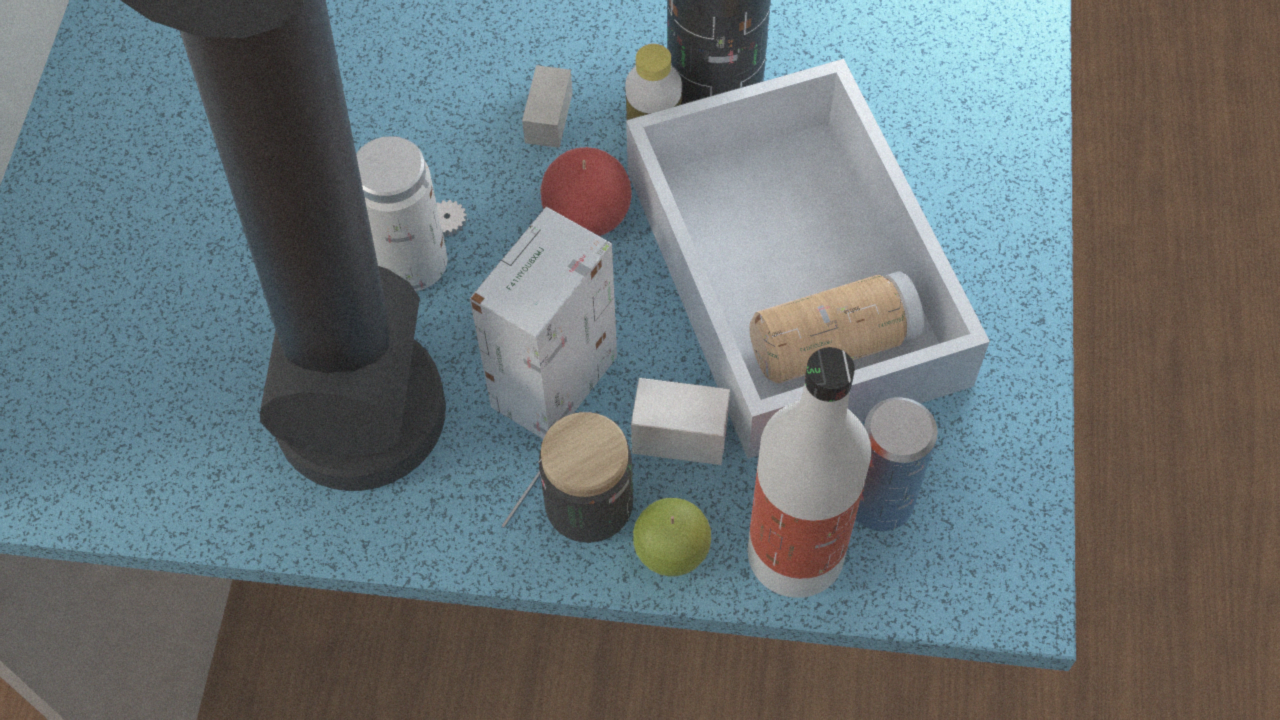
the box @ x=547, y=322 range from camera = 1.19 m
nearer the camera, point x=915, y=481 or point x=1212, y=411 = Point x=915, y=481
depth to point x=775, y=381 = 1.34 m
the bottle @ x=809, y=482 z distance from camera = 1.10 m
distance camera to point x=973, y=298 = 1.40 m
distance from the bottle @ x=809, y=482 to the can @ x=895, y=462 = 0.11 m
